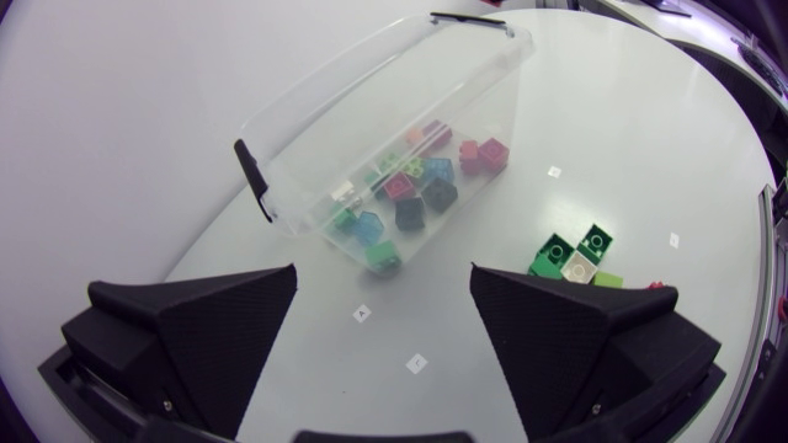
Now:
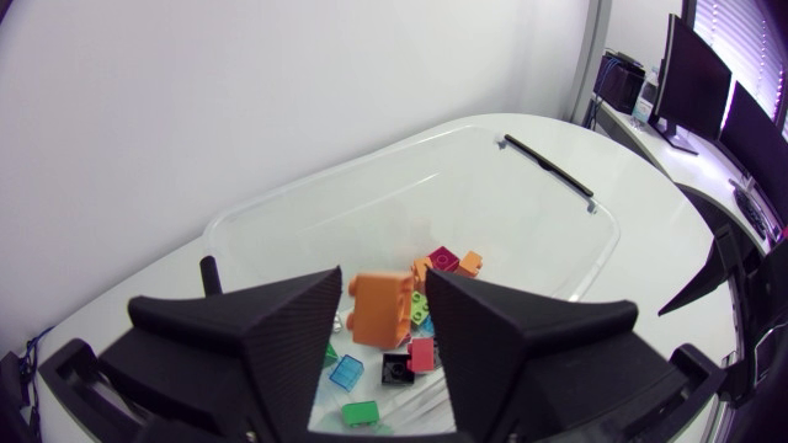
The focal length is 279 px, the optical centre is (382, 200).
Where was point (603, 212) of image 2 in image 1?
[521, 32]
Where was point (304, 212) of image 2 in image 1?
[300, 106]
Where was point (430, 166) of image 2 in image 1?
[384, 54]
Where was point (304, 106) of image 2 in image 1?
[296, 60]
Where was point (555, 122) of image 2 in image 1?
[535, 10]
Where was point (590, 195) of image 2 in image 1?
[502, 23]
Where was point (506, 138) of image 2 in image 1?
[434, 14]
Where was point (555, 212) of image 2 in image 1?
[487, 49]
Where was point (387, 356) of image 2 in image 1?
[398, 204]
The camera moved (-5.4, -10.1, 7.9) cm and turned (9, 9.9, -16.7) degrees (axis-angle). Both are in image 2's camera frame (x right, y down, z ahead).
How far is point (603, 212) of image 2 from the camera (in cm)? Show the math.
Same point in image 1: (521, 32)
Lens distortion: too large to triangulate
Depth by eye ≈ 18.0 cm
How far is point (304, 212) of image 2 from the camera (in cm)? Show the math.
Same point in image 1: (300, 106)
Lens distortion: too large to triangulate
Depth by eye ≈ 21.5 cm
